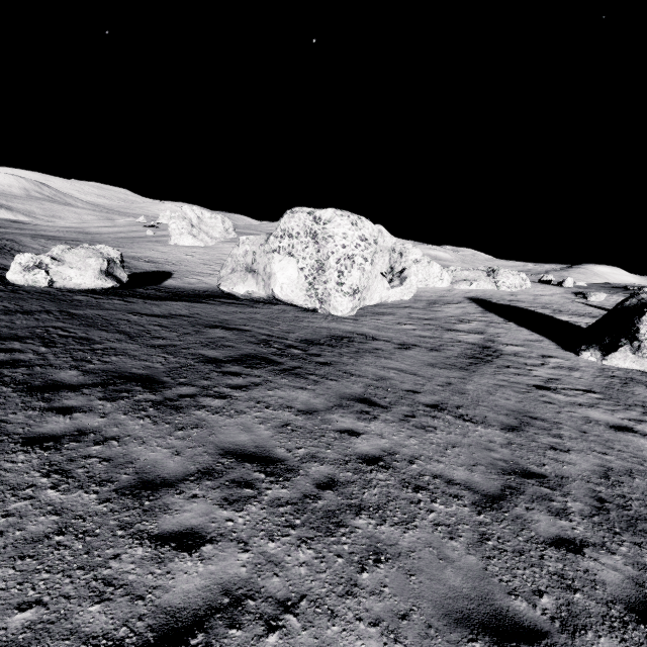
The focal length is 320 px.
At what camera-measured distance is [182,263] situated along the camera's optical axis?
1865 inches

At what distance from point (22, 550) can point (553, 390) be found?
16.4 meters

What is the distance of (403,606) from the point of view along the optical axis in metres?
3.76

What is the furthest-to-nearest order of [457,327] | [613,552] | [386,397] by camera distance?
1. [457,327]
2. [386,397]
3. [613,552]

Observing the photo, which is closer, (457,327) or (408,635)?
(408,635)

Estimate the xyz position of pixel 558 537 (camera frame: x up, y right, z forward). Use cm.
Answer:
(-354, 389, 535)

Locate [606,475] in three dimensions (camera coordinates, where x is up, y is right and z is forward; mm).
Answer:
(-3614, 6711, 7684)

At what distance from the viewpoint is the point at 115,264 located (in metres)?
22.2

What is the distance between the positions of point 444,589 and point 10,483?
19.4ft

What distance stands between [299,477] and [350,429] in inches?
88.8

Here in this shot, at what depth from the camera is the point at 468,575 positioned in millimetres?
4312

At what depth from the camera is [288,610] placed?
348 cm

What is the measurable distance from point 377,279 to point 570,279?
1149 inches

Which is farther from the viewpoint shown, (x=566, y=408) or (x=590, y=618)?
(x=566, y=408)

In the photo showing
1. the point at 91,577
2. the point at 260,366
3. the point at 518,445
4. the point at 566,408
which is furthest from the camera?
the point at 566,408

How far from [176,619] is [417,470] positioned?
4642mm

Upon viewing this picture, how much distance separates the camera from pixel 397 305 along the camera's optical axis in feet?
101

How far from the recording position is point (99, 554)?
3693mm

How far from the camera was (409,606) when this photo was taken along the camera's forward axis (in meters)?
3.77

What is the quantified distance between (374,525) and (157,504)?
10.3 feet

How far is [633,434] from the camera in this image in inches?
416

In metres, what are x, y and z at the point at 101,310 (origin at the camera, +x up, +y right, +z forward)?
(0.57, -10.03, 14.62)

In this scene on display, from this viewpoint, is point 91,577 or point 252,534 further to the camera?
point 252,534
